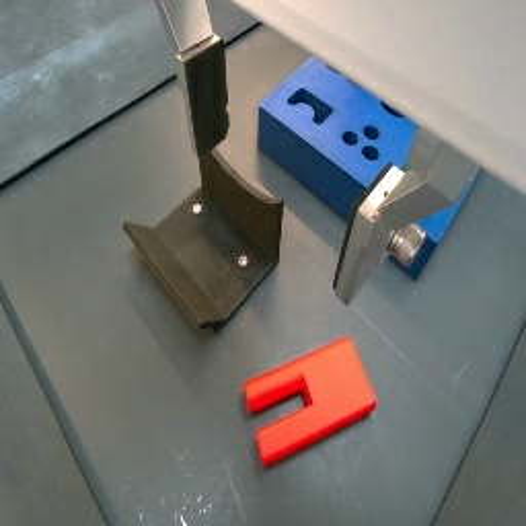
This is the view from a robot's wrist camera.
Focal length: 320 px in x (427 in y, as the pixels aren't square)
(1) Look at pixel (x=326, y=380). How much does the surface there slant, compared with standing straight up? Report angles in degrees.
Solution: ~90 deg
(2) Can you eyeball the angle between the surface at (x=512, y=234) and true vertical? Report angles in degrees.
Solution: ~90 deg
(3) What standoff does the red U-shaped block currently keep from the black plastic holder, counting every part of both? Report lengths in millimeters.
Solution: ~49mm
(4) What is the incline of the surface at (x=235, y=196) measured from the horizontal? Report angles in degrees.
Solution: ~89 deg
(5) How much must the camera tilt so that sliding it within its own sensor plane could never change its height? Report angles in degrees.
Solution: ~34 deg
